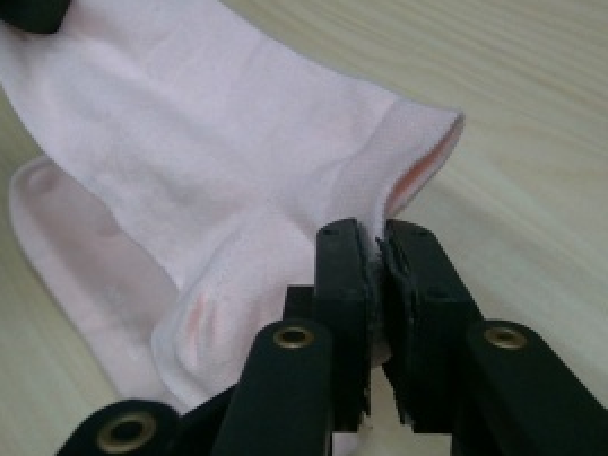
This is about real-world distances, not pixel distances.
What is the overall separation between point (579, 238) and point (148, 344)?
18.5 cm

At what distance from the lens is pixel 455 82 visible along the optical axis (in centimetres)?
24.2

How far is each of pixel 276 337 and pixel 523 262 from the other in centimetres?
15.7

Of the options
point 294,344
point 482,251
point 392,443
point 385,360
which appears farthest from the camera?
point 482,251

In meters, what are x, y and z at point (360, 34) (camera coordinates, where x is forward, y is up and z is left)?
(0.268, 0.106, -0.031)

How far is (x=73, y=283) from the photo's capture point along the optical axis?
0.233m

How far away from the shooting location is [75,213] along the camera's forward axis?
0.803 ft

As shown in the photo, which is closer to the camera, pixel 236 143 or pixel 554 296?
pixel 236 143

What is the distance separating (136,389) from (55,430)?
1.46 inches

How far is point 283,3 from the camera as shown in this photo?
292 mm

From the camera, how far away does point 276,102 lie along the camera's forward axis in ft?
0.455

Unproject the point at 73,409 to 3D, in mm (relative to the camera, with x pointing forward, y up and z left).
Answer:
(208, -75, 95)

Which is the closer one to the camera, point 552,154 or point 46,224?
point 552,154

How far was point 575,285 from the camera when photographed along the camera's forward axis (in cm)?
18.7

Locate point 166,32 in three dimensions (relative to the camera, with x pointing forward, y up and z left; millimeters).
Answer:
(169, 66, 46)

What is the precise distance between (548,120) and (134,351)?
8.31 inches

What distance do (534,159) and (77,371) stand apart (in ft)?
0.723

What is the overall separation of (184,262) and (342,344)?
74 mm

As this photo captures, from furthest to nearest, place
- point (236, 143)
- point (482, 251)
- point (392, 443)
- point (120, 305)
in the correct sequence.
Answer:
point (120, 305), point (482, 251), point (392, 443), point (236, 143)

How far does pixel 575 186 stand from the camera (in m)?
0.205

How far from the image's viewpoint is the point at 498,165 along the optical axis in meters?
0.217

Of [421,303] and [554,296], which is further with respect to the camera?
[554,296]

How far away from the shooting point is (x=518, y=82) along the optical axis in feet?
0.769
